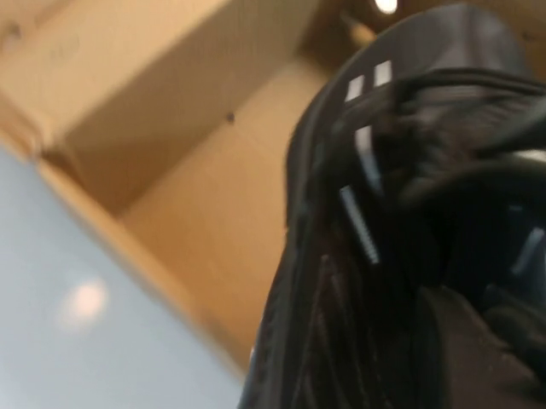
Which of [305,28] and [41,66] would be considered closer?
[41,66]

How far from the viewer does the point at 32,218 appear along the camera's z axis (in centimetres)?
41.0

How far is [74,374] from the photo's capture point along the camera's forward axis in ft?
1.216

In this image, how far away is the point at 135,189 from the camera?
404mm

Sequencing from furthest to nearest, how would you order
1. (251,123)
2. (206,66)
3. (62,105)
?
(251,123) → (206,66) → (62,105)

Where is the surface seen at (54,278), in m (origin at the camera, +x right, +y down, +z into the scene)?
(-0.163, 0.047, 0.394)

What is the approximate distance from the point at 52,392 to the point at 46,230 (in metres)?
0.122

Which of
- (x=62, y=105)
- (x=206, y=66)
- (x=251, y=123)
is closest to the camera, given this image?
(x=62, y=105)

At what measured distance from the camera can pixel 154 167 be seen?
16.00 inches

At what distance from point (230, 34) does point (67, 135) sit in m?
0.135

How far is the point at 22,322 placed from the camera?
0.382 m

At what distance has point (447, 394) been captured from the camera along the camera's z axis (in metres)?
0.072

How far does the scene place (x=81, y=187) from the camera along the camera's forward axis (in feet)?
1.124

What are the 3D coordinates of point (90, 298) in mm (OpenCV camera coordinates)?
(-134, 62, 390)

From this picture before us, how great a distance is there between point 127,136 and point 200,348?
16.1 cm

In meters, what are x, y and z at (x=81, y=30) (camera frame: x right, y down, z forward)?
(-0.116, -0.115, 0.323)

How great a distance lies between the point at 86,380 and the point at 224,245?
0.137 m

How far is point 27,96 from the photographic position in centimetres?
30.4

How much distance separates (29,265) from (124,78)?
17.5 centimetres

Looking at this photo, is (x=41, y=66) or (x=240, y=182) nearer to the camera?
(x=41, y=66)

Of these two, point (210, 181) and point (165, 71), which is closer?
point (165, 71)

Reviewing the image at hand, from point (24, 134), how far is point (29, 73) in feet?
0.135

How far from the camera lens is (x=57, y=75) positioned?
31.0cm
